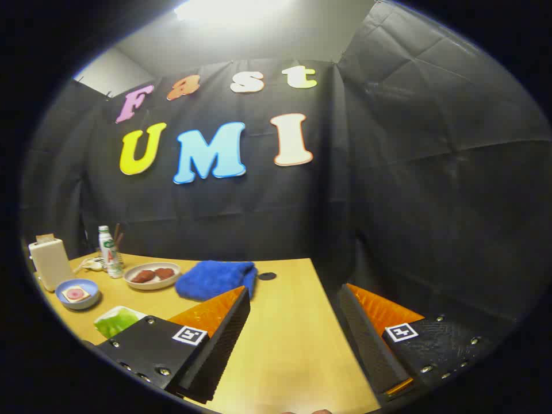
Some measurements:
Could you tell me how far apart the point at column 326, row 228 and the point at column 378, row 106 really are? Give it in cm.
57.0 centimeters

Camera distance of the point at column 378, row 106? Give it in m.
0.510 meters

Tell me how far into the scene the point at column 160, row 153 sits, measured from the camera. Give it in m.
0.683 meters

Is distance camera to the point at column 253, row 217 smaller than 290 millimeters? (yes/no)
no

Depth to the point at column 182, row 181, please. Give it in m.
0.677 meters

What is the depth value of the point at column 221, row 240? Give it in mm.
668 millimeters

